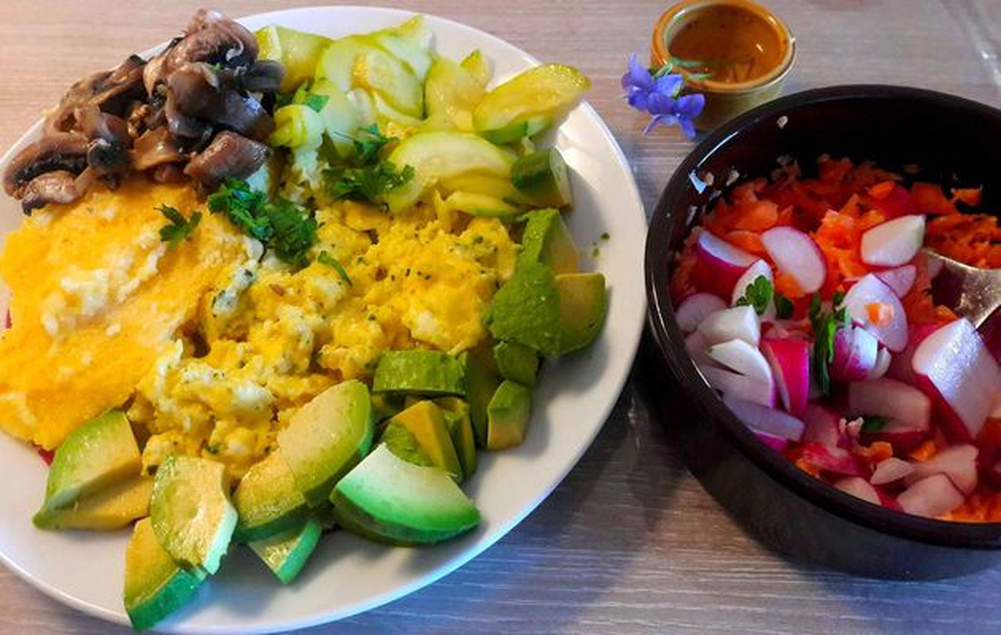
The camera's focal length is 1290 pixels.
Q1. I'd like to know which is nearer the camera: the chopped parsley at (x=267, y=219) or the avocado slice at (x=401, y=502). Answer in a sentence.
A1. The nearer to the camera, of the chopped parsley at (x=267, y=219) and the avocado slice at (x=401, y=502), is the avocado slice.

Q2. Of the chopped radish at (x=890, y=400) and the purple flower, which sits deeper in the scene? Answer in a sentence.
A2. Of the chopped radish at (x=890, y=400) and the purple flower, the camera is farther from the purple flower.

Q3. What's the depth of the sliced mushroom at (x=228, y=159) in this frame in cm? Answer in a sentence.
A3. The depth at the sliced mushroom at (x=228, y=159) is 53.6 centimeters.

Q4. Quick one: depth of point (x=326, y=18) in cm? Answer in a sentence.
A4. From the look of it, point (x=326, y=18) is 62.7 centimeters from the camera.

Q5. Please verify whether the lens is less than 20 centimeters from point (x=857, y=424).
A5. no

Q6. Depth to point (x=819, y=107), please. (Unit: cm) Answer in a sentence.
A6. Relative to the camera, point (x=819, y=107) sits at a depth of 52.1 centimeters.

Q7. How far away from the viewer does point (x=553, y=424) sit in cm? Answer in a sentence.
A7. The range from the camera to point (x=553, y=424) is 50.4 centimeters.

